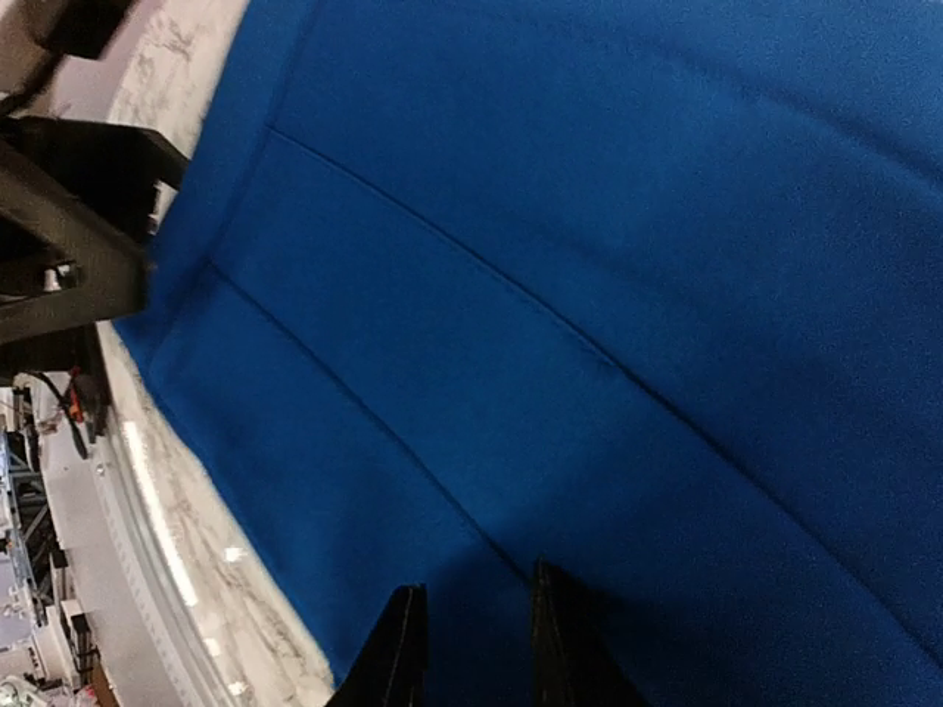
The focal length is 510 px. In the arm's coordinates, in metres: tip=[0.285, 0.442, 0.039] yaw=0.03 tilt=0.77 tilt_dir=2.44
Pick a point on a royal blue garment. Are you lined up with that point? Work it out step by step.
Royal blue garment: pixel (565, 280)
Going straight down, the gripper lands at: (488, 592)
Error right in the image ≈ 0.015 m
Error up in the image ≈ 0.065 m
Image right, in the arm's axes = (cos(yaw), sin(yaw)) = (cos(0.03), sin(0.03)) = (1.000, 0.030)
Image up, in the arm's axes = (-sin(yaw), cos(yaw)) = (-0.030, 1.000)
Move = error right × image right + error up × image up = 0.015 × (1.000, 0.030) + 0.065 × (-0.030, 1.000) = (0.013, 0.065) m
Target = tip + move = (0.285, 0.442) + (0.013, 0.065) = (0.298, 0.507) m
Length of the move = √(0.013² + 0.065²) = 0.066 m
Lined up (within 0.02 m)? 0.066 ≥ 0.02, so no
